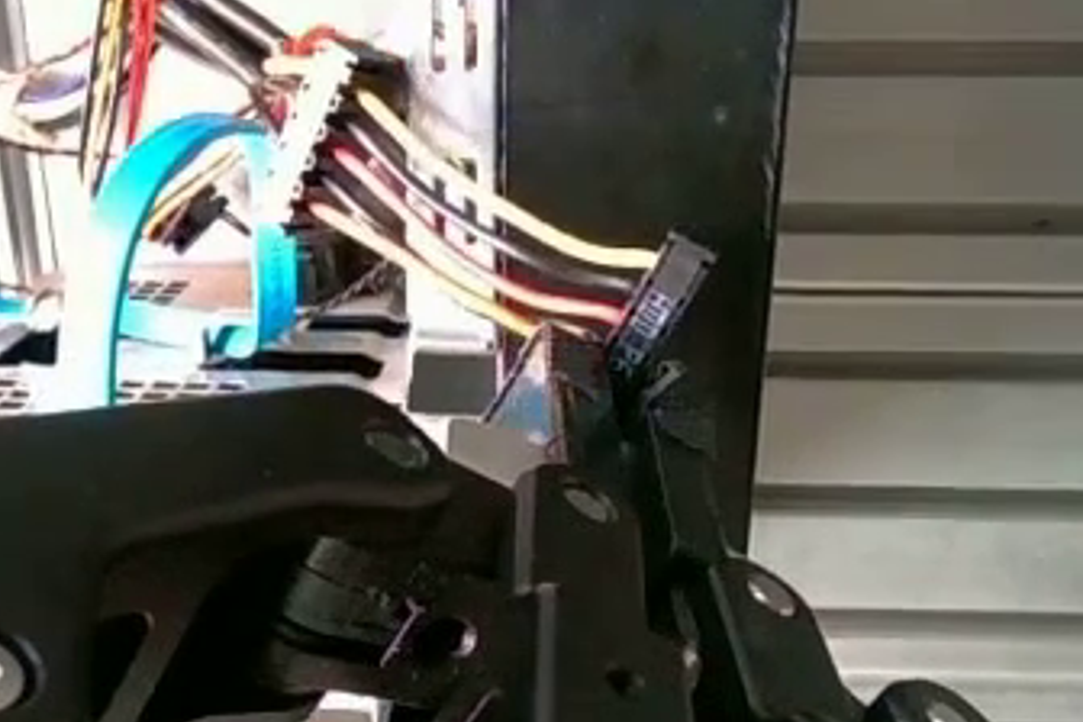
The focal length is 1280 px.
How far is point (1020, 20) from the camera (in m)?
0.315
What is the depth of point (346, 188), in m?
0.168
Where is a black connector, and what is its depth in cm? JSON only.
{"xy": [665, 291], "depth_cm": 15.0}
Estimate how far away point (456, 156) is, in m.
0.165
